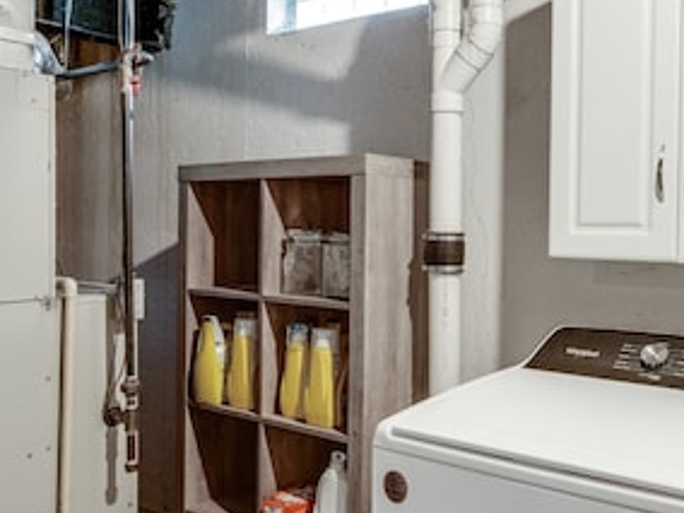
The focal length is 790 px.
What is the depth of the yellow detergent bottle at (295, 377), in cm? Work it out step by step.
Opposite edges: (297, 322), (289, 418)
Physical span ≈ 29.3 cm
Apparent span = √((297 − 289)² + (418 − 322)²) = 96 px
Distance from the camera = focal length × physical span / apparent span = 790 × 29.3 / 96 = 241.1 cm
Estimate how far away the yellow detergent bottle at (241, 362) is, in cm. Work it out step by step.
Opposite edges: (243, 313), (240, 410)
Physical span ≈ 30.9 cm
Apparent span = √((243 − 240)² + (410 − 313)²) = 97 px
Distance from the camera = focal length × physical span / apparent span = 790 × 30.9 / 97 = 251.7 cm
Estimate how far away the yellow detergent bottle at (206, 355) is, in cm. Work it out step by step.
Opposite edges: (211, 314), (208, 405)
Physical span ≈ 29.7 cm
Apparent span = √((211 − 208)² + (405 − 314)²) = 91 px
Distance from the camera = focal length × physical span / apparent span = 790 × 29.7 / 91 = 257.8 cm
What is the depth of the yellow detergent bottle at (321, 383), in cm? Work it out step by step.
Opposite edges: (323, 327), (320, 427)
Physical span ≈ 29.6 cm
Apparent span = √((323 − 320)² + (427 − 327)²) = 100 px
Distance from the camera = focal length × physical span / apparent span = 790 × 29.6 / 100 = 233.8 cm
